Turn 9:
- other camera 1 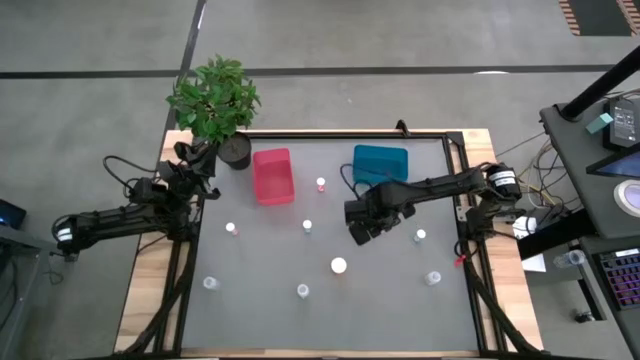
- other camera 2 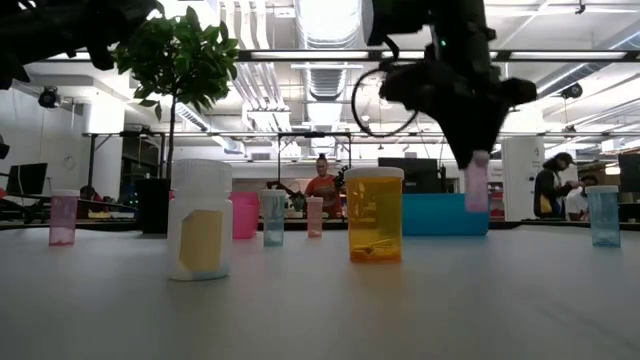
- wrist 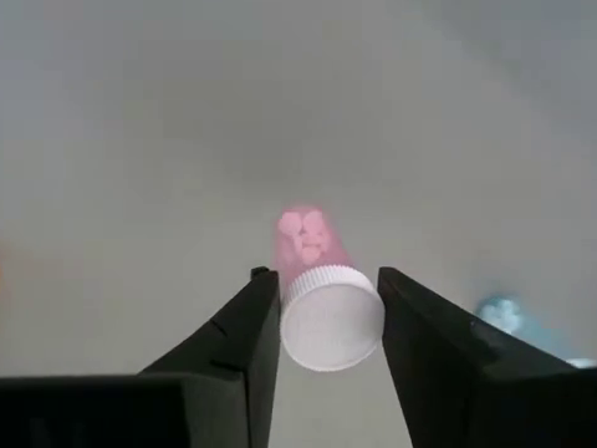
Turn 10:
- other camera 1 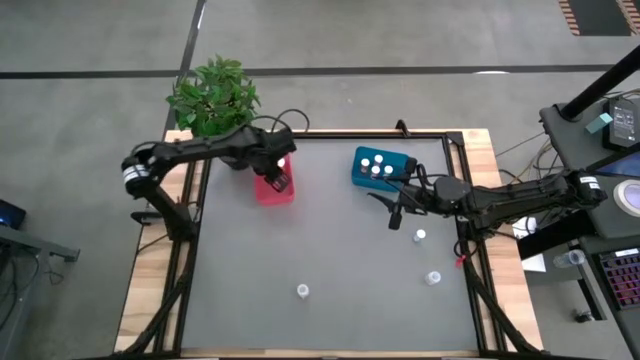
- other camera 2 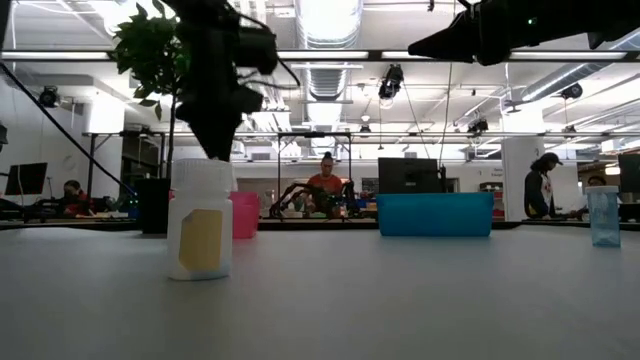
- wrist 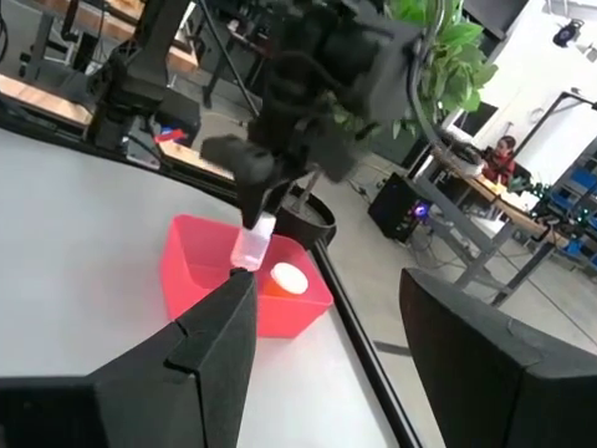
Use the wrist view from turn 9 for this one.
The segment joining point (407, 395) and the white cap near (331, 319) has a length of 23 mm.
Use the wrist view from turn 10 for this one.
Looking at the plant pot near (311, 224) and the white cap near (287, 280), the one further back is the plant pot.
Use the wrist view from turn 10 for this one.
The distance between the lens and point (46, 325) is 339 mm.
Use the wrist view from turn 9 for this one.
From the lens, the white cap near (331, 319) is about 94 mm away.
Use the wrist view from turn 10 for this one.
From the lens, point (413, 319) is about 95 mm away.
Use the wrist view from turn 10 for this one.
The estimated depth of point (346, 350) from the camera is 516 mm.
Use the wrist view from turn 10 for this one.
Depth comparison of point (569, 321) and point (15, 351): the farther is point (569, 321).
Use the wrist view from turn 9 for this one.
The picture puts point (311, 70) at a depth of 156 mm.
